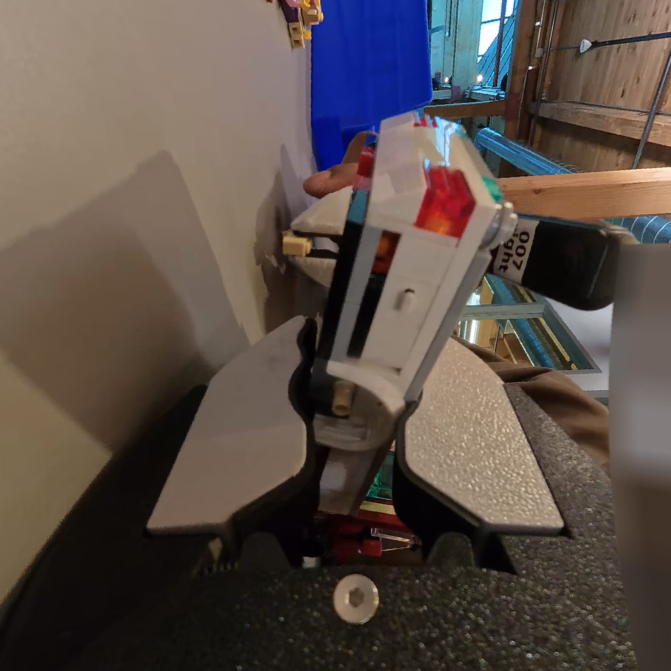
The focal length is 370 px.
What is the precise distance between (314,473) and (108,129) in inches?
3.30

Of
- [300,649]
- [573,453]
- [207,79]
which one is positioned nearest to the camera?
[300,649]

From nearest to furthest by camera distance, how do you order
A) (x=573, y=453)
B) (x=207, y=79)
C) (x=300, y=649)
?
1. (x=300, y=649)
2. (x=573, y=453)
3. (x=207, y=79)

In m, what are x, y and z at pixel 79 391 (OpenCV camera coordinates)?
(-0.047, 0.010, 0.071)

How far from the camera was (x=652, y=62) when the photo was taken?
3304 millimetres

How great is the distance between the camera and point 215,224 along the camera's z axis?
132 mm

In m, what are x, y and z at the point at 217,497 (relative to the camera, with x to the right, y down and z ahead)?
(-0.021, 0.029, 0.067)

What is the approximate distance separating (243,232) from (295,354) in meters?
0.076

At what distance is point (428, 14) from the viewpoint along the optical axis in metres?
5.004

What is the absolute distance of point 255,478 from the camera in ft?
0.231

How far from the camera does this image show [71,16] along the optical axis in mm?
75

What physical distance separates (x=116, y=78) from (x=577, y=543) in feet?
0.419

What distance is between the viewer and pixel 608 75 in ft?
12.913

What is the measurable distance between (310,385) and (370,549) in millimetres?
73

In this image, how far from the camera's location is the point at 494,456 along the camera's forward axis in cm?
7.2

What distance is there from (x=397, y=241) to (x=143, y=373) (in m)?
0.066

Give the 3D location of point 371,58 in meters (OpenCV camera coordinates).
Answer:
(0.032, -0.238, 0.325)

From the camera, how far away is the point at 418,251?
64mm

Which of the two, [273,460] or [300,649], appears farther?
[273,460]

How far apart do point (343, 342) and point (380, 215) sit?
2.8 centimetres

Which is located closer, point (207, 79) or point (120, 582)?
point (120, 582)

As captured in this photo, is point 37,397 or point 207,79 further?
point 207,79

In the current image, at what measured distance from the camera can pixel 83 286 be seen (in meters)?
0.074
